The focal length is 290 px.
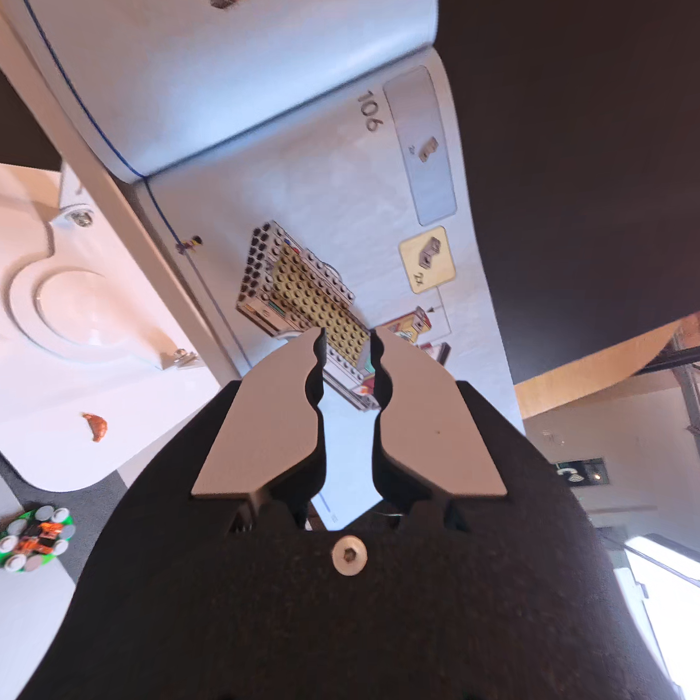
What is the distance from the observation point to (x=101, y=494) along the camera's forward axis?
20.7cm

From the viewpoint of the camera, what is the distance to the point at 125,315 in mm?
246

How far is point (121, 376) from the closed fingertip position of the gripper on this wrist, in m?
0.207

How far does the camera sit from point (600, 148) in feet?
0.403

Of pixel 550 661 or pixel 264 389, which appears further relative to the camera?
pixel 264 389

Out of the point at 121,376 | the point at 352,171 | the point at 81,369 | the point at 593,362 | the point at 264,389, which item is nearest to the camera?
the point at 264,389

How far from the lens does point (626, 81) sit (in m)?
0.115

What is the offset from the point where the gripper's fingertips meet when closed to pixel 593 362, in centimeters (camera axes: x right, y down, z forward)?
(13.4, 1.5, 1.7)

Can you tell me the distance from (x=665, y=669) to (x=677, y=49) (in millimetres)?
526

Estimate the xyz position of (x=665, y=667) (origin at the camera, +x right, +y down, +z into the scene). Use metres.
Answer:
(0.327, 0.329, 0.305)

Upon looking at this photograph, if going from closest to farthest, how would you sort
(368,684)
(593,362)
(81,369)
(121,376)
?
1. (368,684)
2. (593,362)
3. (81,369)
4. (121,376)

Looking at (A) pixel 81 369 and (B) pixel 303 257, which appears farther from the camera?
(A) pixel 81 369

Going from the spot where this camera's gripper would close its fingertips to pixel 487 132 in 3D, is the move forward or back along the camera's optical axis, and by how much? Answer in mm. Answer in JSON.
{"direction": "back", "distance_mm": 27}

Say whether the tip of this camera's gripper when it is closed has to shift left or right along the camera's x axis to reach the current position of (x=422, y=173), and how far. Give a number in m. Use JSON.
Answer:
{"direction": "right", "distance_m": 0.029}

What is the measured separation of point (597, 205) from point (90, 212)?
0.330 meters

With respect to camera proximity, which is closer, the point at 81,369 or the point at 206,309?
the point at 206,309

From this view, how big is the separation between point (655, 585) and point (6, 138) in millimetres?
688

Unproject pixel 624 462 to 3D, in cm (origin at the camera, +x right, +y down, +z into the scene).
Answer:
(360.3, 148.2, 385.7)

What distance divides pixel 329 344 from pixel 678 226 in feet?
0.566

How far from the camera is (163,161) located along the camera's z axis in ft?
0.360

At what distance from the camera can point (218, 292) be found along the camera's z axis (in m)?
0.123

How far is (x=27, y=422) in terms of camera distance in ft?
0.599

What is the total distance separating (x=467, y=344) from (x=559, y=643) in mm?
121

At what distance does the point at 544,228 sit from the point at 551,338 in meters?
0.057

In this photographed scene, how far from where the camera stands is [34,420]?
18.6 centimetres

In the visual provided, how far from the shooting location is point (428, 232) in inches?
4.91

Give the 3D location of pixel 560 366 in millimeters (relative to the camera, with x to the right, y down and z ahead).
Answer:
(116, 9, 161)
